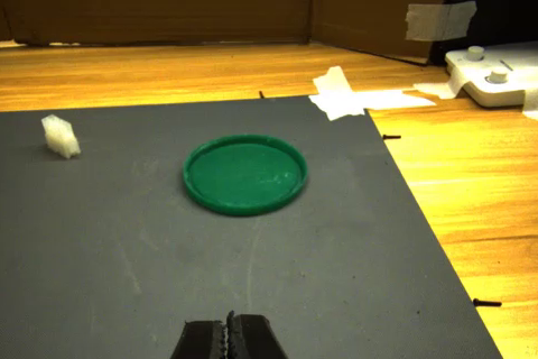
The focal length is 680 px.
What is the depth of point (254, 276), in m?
0.349
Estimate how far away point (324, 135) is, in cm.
44.8
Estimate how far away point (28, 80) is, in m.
0.570
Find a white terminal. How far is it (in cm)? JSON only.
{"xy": [61, 139], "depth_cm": 45.4}
